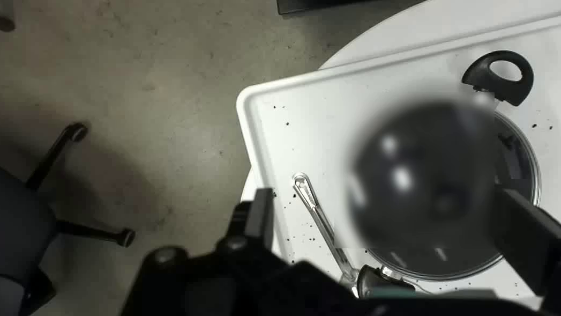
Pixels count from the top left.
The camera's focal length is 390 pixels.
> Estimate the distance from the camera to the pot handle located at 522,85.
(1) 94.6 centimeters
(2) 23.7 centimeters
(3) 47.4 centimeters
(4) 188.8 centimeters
3
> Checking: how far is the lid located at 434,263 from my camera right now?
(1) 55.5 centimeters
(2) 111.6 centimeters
1
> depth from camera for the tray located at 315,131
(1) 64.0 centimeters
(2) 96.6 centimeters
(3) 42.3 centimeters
1
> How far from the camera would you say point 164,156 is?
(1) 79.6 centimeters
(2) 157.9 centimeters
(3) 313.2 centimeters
2
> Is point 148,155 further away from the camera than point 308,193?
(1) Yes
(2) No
1
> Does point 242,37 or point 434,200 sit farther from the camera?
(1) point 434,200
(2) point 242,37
2
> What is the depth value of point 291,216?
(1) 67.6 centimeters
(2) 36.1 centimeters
1
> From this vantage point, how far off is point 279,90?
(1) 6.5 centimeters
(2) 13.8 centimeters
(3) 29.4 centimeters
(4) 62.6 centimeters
4
